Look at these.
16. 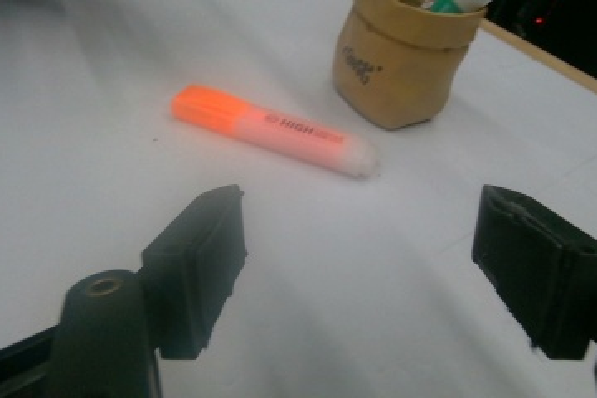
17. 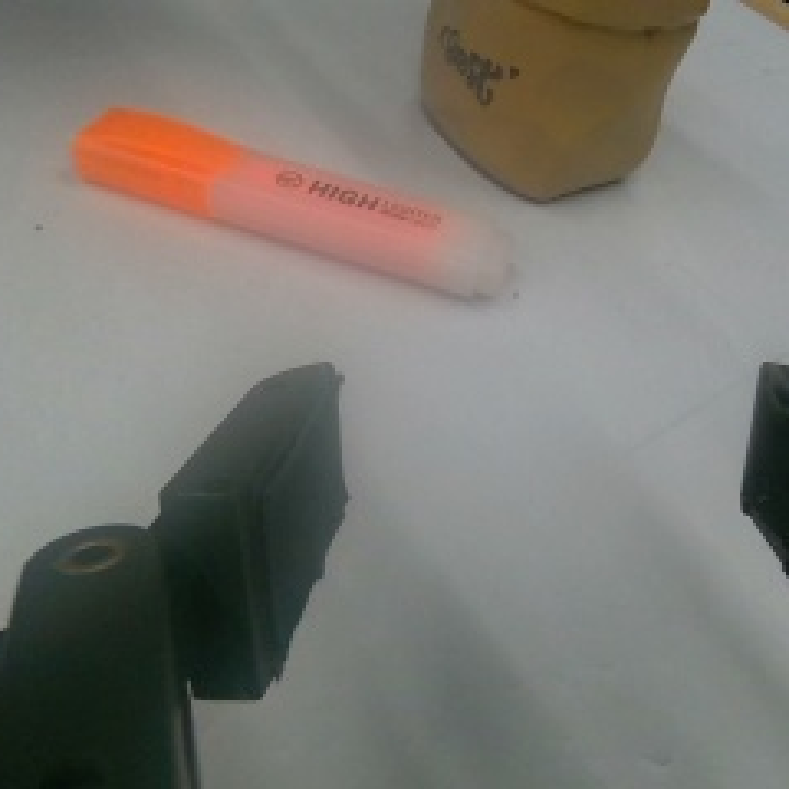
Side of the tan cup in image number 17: right.
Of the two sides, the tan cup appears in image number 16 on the right.
